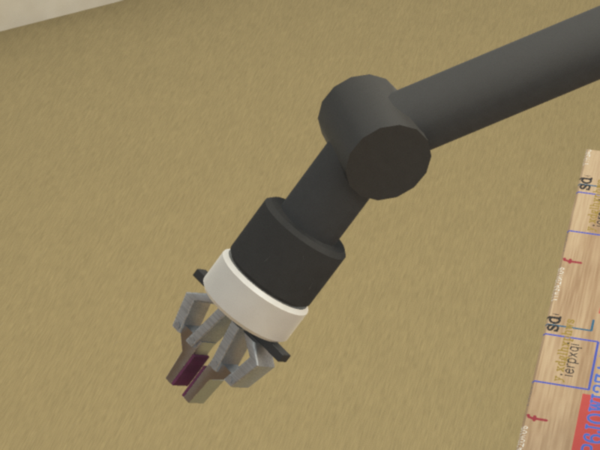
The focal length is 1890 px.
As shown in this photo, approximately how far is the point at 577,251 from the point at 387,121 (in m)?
0.570

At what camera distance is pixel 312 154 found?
3.227 metres

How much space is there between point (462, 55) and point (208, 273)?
233.3 cm

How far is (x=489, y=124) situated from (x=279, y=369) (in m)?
1.642

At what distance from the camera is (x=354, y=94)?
1.167m

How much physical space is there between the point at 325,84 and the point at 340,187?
7.388ft

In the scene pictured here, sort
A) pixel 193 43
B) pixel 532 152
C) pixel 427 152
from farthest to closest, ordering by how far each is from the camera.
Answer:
pixel 193 43 → pixel 532 152 → pixel 427 152

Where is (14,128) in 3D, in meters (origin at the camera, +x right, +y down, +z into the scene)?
(-0.497, -0.168, 3.297)

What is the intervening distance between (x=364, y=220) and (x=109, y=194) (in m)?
0.428

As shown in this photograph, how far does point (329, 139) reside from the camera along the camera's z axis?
1.171 metres

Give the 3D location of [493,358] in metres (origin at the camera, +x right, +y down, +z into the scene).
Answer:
(0.286, 0.198, 2.797)

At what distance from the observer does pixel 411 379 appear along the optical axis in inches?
108.72

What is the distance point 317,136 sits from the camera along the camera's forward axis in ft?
10.724

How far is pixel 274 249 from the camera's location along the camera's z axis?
3.828ft

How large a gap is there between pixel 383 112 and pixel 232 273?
139 millimetres

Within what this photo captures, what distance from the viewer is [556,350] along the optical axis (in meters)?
1.563

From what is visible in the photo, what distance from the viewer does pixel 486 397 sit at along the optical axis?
272.9 cm

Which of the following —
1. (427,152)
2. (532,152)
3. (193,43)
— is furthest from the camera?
(193,43)

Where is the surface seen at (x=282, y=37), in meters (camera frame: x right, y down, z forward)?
(-0.033, -0.351, 3.535)

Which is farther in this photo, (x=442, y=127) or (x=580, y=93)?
(x=580, y=93)

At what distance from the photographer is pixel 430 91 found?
1.157 metres

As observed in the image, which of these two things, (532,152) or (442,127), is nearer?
(442,127)
